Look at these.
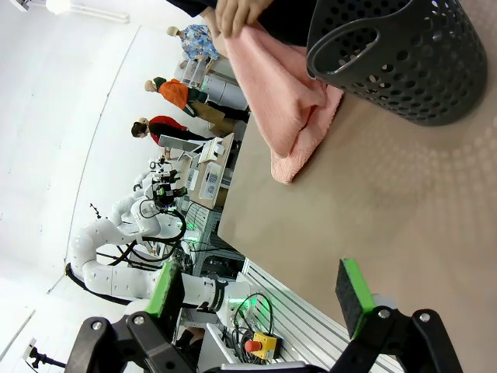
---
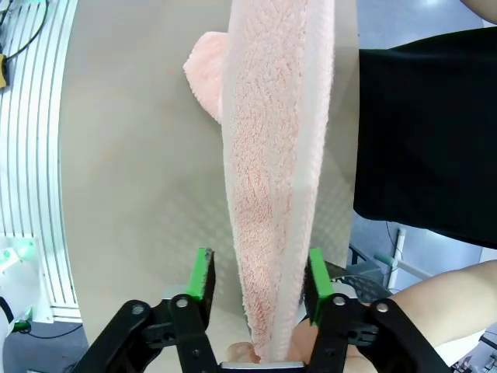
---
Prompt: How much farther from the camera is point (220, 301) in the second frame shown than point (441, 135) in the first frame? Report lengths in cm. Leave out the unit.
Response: 19.9

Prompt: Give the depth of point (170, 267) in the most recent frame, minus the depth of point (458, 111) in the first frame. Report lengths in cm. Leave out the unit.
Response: 21.3

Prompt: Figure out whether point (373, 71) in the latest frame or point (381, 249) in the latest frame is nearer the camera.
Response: point (373, 71) in the latest frame

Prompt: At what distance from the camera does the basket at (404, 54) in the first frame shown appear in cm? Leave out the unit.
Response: 23.9

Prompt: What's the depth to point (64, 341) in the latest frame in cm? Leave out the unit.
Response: 129.1

